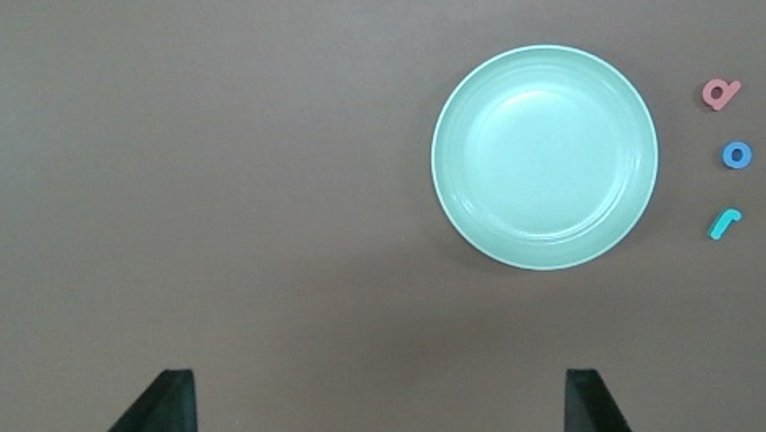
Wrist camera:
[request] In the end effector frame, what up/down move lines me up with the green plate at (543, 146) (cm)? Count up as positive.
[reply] 2.7
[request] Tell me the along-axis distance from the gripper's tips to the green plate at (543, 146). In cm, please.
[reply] 40.6
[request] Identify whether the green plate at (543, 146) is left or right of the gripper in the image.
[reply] right
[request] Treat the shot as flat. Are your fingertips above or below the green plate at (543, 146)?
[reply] below
